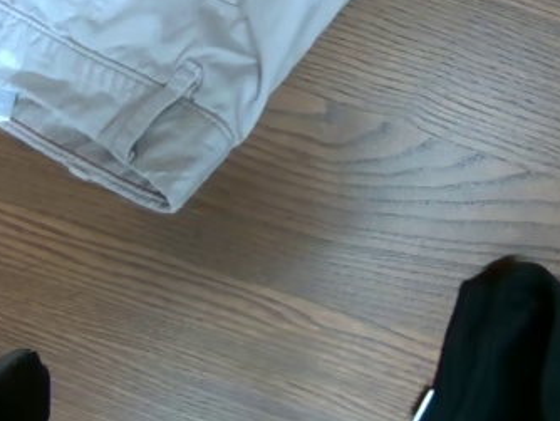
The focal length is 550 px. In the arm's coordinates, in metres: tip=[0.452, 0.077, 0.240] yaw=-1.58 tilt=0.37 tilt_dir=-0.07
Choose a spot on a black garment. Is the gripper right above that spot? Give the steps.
Black garment: at (528, 339)
Going straight down, the gripper lands at: (300, 210)
Gap right in the image ≈ 0.144 m
Gap up in the image ≈ -0.079 m
Image right, in the arm's axes = (cos(yaw), sin(yaw)) = (cos(-1.58), sin(-1.58)) = (-0.009, -1.000)
Image up, in the arm's axes = (-sin(yaw), cos(yaw)) = (1.000, -0.009)
Move = gap right · image right + gap up · image up = 0.144 · (-0.009, -1.000) + (-0.079) · (1.000, -0.009) = (-0.080, -0.143) m
New position = tip + move = (0.452, 0.077) + (-0.080, -0.143) = (0.372, -0.066) m
Length of the move = √((-0.080)² + (-0.143)²) = 0.164 m
Lined up (within 0.02 m)? 0.164 ≥ 0.02, so no
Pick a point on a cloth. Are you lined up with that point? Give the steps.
Cloth: at (133, 2)
Going straight down, the gripper lands at: (300, 210)
Gap right in the image ≈ -0.079 m
Gap up in the image ≈ 0.105 m
Image right, in the arm's axes = (cos(yaw), sin(yaw)) = (cos(-1.58), sin(-1.58)) = (-0.009, -1.000)
Image up, in the arm's axes = (-sin(yaw), cos(yaw)) = (1.000, -0.009)
Move = gap right · image right + gap up · image up = -0.079 · (-0.009, -1.000) + 0.105 · (1.000, -0.009) = (0.106, 0.078) m
New position = tip + move = (0.452, 0.077) + (0.106, 0.078) = (0.558, 0.155) m
Length of the move = √(0.106² + 0.078²) = 0.132 m
Lined up (within 0.02 m)? 0.132 ≥ 0.02, so no
